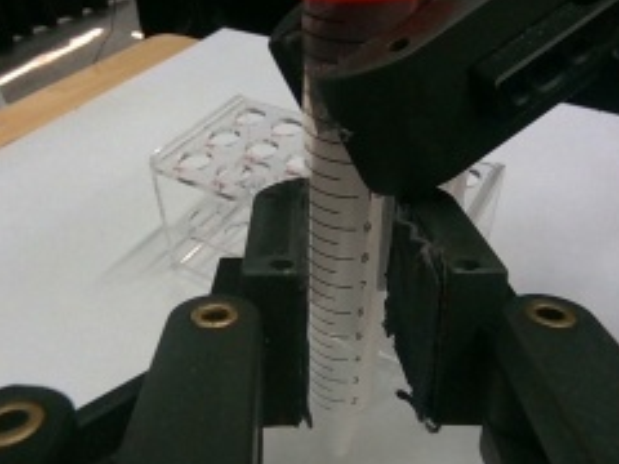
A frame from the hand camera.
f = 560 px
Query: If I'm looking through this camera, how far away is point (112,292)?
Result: 306 mm from the camera.
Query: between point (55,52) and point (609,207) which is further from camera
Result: Point (55,52) is more distant.
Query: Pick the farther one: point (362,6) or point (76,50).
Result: Point (76,50), I'd say.
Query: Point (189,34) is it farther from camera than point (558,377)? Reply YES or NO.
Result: YES
